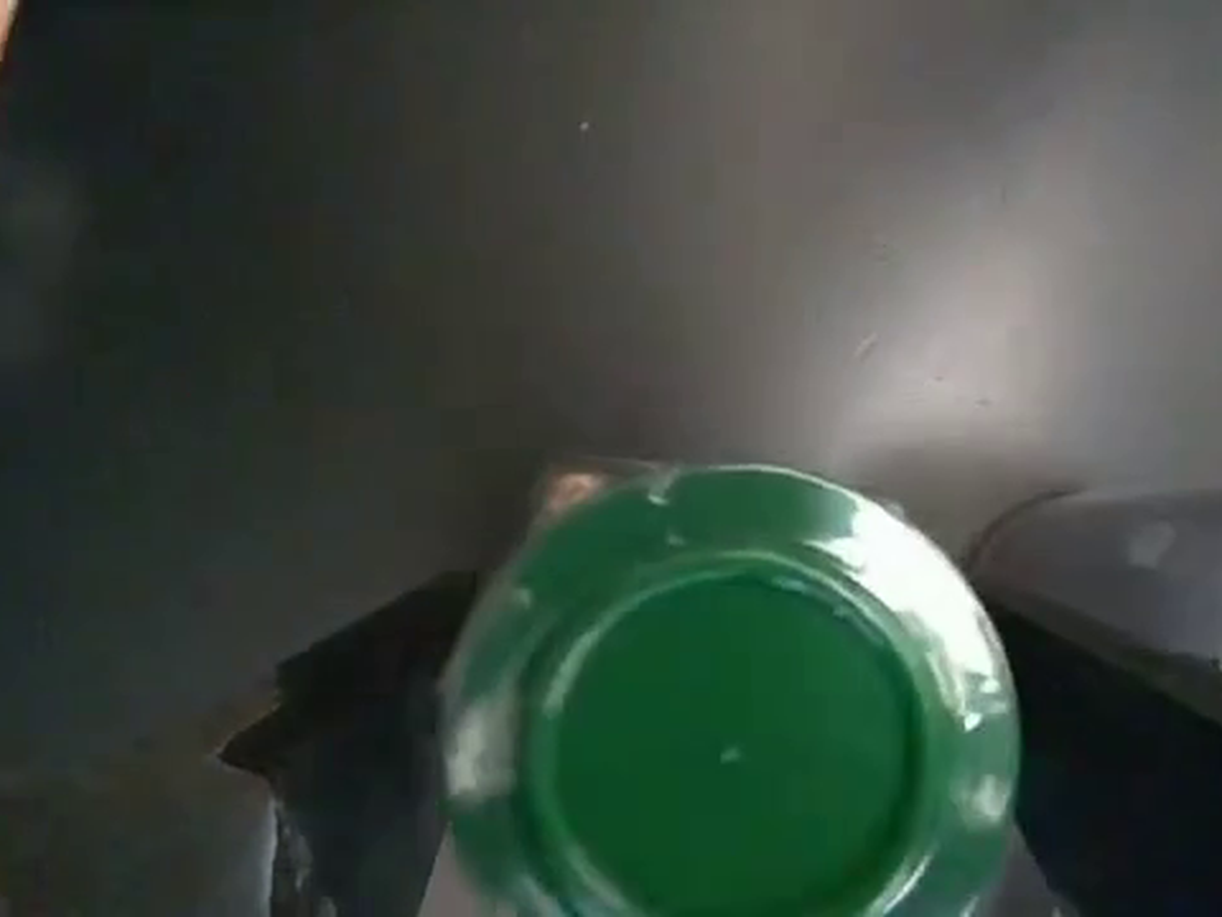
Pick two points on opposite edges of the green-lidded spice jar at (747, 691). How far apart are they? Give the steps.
True size ≈ 4.8 cm
Edge pixels: (449, 691), (1011, 691)
Apparent size = 1011 - 449 = 562 px
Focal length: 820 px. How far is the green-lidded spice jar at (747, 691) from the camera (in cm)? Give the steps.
Depth = focal length × true size / apparent size = 820 × 4.8 / 562 = 7.0 cm
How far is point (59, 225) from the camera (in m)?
0.17
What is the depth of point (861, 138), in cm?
16.8
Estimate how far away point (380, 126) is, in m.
0.17
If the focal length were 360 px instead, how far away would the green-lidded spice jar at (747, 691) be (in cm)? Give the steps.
Depth = focal length × true size / apparent size = 360 × 4.8 / 562 = 3.1 cm
